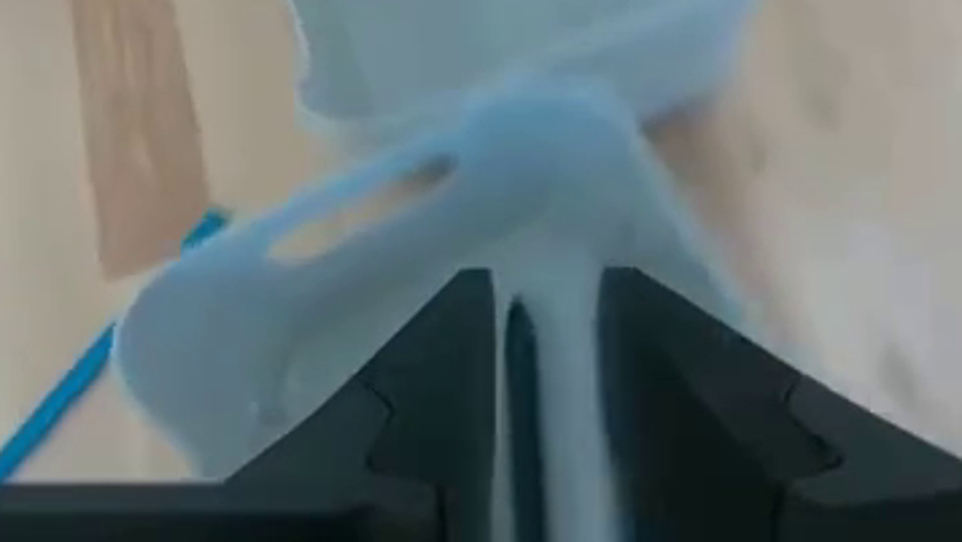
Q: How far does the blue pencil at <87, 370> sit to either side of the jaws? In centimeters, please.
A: left: 14.3 cm
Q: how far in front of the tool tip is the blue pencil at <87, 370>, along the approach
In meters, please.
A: around 0.162 m
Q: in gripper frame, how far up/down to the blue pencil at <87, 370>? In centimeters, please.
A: down: 12.4 cm
